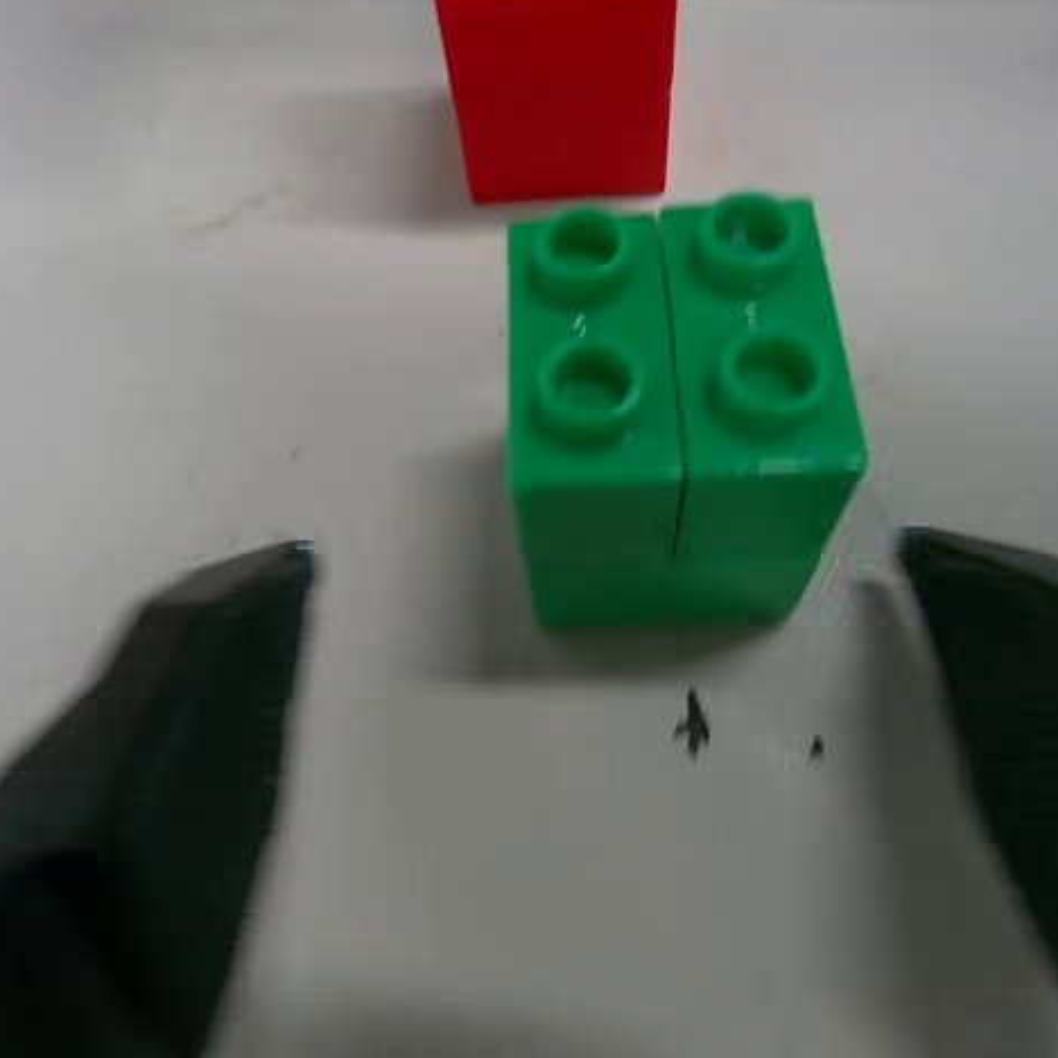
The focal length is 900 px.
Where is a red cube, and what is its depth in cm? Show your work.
Location: (554, 77)
Opposite edges: (451, 90), (672, 90)
Apparent span = 672 - 451 = 221 px
True span ~ 3.1 cm
Distance from the camera = focal length * true span / apparent span = 900 * 3.1 / 221 = 12.6 cm
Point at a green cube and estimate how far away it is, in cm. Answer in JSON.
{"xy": [679, 403], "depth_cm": 8.6}
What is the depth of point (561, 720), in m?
0.11
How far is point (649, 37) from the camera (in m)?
0.12
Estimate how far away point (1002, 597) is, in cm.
8.5
